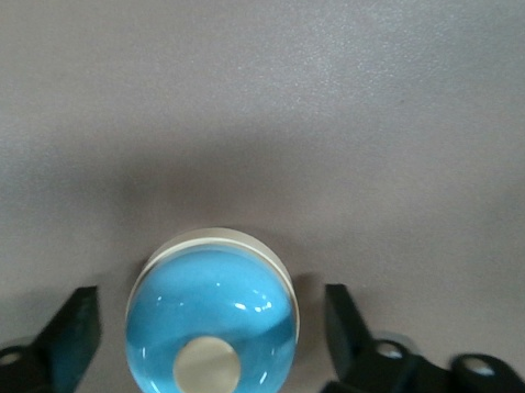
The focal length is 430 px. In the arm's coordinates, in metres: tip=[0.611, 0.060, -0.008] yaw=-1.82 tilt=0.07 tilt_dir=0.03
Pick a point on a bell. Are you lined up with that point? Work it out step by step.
Bell: at (212, 316)
Going straight down, the gripper lands at: (211, 296)
Error right in the picture ~ 0.003 m
Error up in the picture ~ 0.011 m (measured parallel to the ground, though from here the point appears below the landing spot)
Picture right, in the arm's axes = (cos(yaw), sin(yaw)) = (cos(-1.82), sin(-1.82)) = (-0.247, -0.969)
Picture up, in the arm's axes = (-sin(yaw), cos(yaw)) = (0.969, -0.247)
Move = error right * picture right + error up * picture up = 0.003 * (-0.247, -0.969) + 0.011 * (0.969, -0.247) = (0.010, -0.006) m
Goal = tip + move = (0.611, 0.060) + (0.010, -0.006) = (0.621, 0.054) m
Length of the move = sqrt(0.010**2 + (-0.006)**2) = 0.012 m
Lined up (within 0.02 m)? 0.012 < 0.02, so yes
